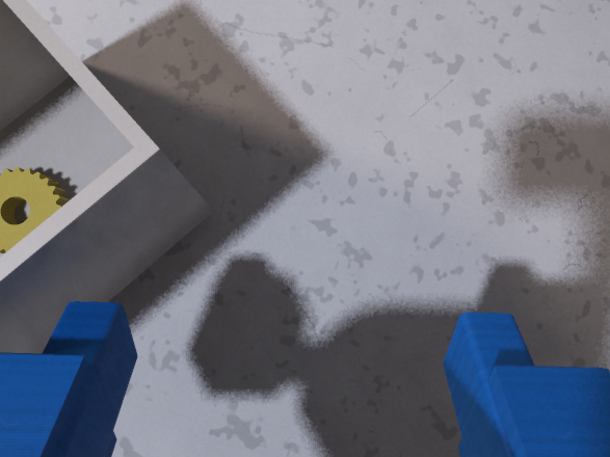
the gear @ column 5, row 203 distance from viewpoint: 17.2 centimeters
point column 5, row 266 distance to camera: 9.6 centimeters
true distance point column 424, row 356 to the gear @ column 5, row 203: 16.2 centimeters
